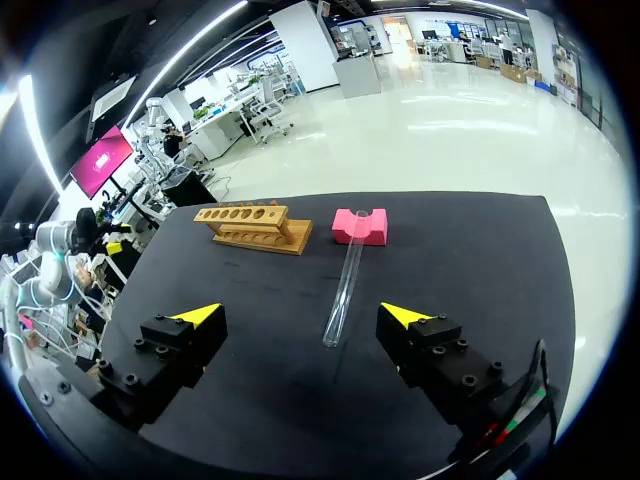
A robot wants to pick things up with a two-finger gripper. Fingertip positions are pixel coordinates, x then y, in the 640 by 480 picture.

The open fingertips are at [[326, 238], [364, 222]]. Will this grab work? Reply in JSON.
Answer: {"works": false, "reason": "finger_hits_object"}

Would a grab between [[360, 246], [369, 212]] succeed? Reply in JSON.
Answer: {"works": true}

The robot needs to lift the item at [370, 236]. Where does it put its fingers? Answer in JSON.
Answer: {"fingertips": [[350, 249], [369, 210]]}

